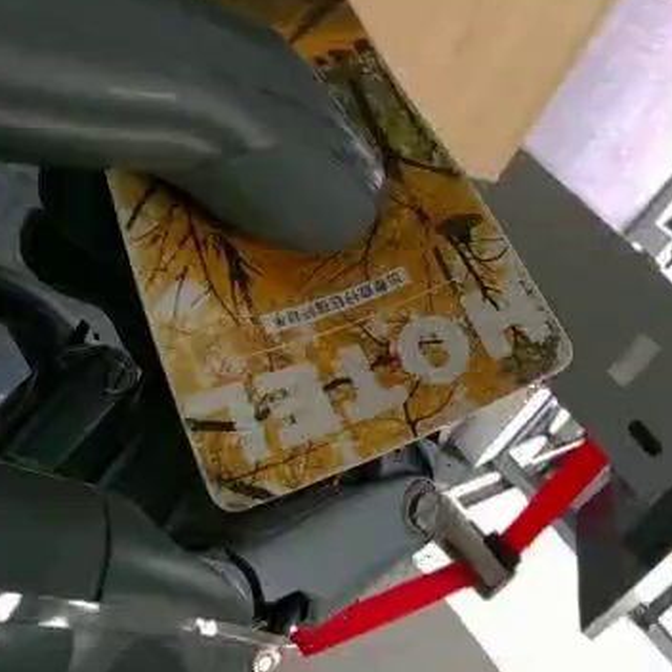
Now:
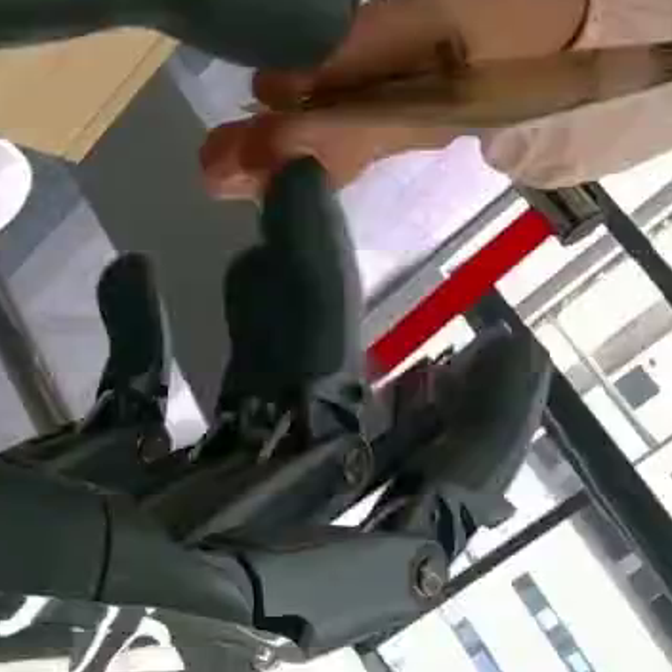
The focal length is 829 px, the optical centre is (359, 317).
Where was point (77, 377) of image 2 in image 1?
hidden
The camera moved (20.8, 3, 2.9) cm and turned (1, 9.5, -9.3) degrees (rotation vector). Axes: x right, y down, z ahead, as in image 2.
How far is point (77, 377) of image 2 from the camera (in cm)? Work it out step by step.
Same point in image 1: hidden, so can't triangulate
Depth by eye ~ 242.8 cm
